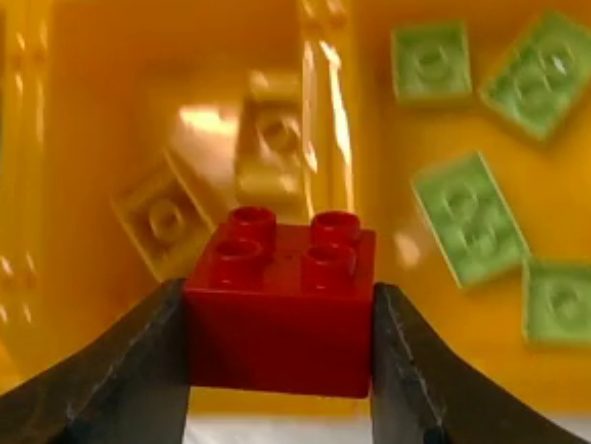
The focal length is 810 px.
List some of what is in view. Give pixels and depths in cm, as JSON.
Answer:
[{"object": "red brick", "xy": [283, 299], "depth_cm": 13.5}]

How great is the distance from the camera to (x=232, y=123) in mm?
370

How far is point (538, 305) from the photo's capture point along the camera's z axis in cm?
30.8

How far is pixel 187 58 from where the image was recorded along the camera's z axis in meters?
0.371

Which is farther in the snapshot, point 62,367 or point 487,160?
point 487,160

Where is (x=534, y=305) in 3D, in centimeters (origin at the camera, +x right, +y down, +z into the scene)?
(9.2, 3.2, 30.8)

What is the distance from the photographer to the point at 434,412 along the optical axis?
3.46 inches

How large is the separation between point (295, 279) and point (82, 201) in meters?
0.208

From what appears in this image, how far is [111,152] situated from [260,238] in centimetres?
21.7

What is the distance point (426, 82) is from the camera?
333 mm

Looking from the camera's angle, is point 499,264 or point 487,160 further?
point 487,160

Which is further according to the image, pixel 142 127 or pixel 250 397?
pixel 142 127

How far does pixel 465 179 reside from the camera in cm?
32.3

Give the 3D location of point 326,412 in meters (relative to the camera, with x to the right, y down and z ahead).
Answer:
(0.012, 0.073, 0.310)

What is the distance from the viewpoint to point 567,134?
333 millimetres

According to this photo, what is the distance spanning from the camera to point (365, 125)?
293 mm

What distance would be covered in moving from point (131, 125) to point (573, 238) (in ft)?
0.663

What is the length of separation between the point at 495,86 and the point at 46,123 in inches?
7.09
